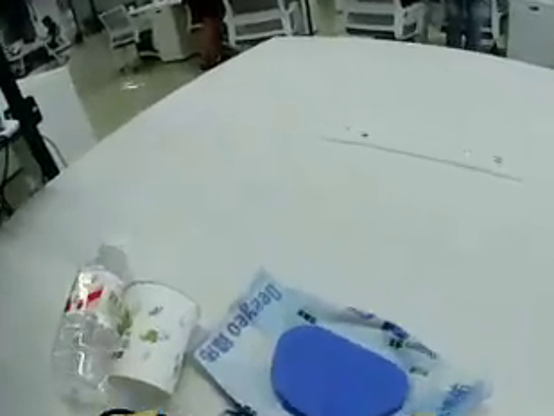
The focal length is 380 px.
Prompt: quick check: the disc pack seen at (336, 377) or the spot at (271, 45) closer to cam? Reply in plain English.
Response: Of the disc pack seen at (336, 377) and the spot at (271, 45), the camera is closer to the disc pack seen at (336, 377).

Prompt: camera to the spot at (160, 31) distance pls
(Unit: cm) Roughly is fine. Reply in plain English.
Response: The z-distance from the camera to the spot at (160, 31) is 399 cm.

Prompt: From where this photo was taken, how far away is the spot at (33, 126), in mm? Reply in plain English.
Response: In camera coordinates, the spot at (33, 126) has a depth of 650 mm.

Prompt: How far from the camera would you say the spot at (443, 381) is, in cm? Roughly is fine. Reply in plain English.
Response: Along the camera's viewing axis, the spot at (443, 381) is 23 cm out.

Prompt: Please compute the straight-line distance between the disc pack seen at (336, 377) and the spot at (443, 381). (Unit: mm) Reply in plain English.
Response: distance from the disc pack seen at (336, 377) to the spot at (443, 381) is roughly 80 mm

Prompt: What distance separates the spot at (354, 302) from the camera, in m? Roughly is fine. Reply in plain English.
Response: From where the picture was taken, the spot at (354, 302) is about 0.32 m away.

